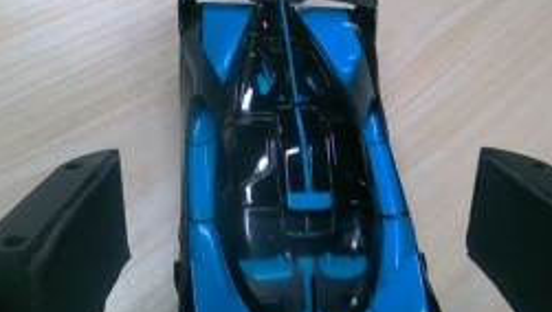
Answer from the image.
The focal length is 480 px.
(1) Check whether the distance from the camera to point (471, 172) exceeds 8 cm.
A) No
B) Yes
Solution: B
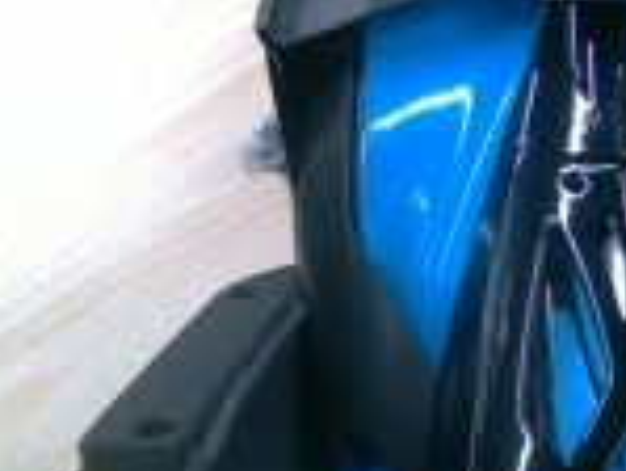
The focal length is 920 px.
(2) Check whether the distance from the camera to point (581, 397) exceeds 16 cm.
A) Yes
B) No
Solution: B
